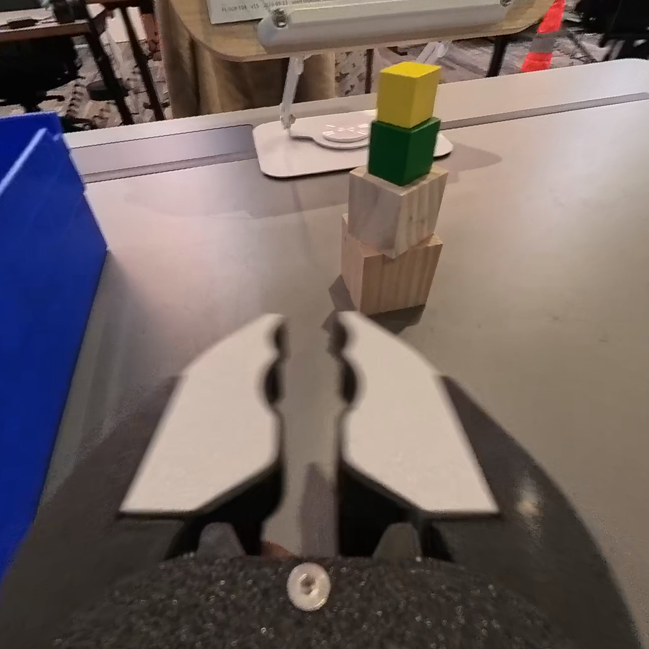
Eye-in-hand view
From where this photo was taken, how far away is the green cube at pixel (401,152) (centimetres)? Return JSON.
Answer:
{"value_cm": 17.8}
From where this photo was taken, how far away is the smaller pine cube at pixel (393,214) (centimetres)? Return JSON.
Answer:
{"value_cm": 19.2}
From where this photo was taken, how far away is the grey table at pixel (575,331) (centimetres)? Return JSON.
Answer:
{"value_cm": 23.2}
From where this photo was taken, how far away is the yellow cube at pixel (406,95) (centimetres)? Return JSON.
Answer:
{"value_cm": 16.4}
